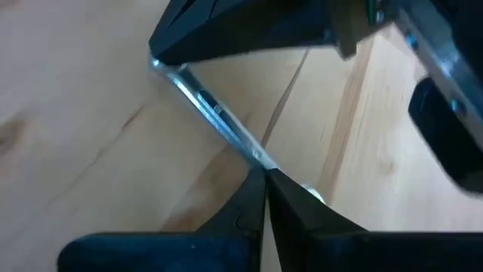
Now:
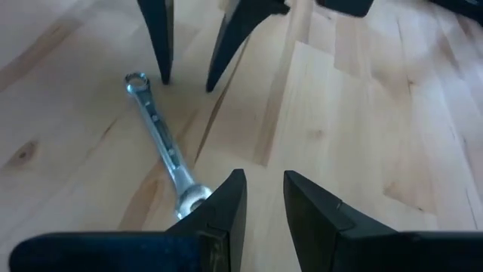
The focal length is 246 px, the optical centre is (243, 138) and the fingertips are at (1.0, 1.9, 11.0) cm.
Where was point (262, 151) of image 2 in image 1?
[330, 173]
